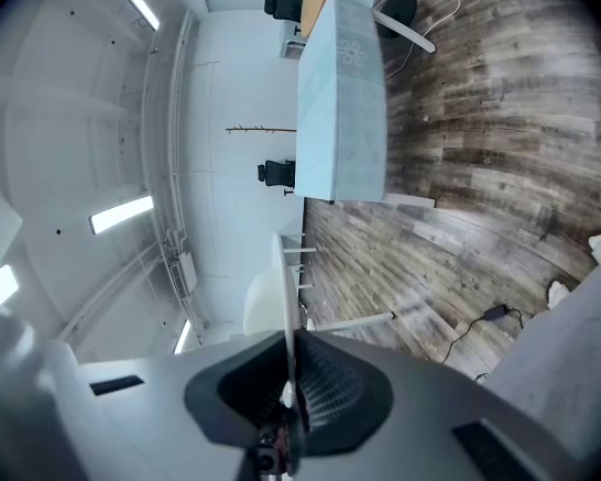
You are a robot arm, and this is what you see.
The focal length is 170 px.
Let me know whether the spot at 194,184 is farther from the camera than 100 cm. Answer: Yes.
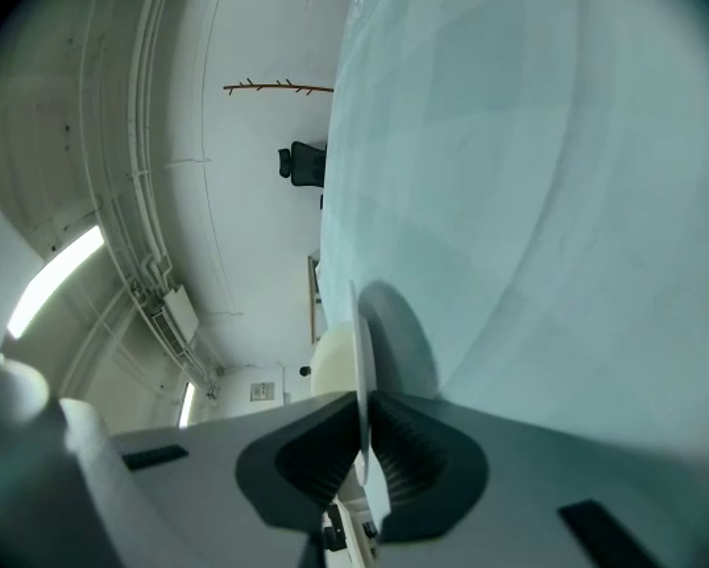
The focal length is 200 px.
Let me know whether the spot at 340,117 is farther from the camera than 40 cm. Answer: No.
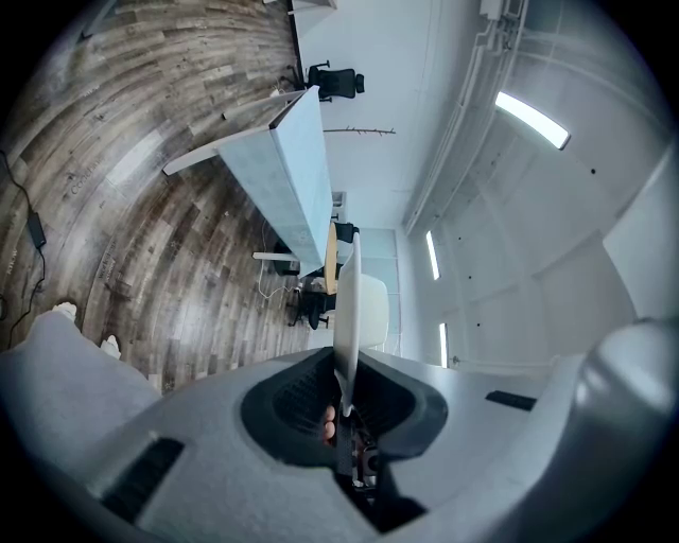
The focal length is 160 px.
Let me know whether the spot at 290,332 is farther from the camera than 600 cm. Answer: No.
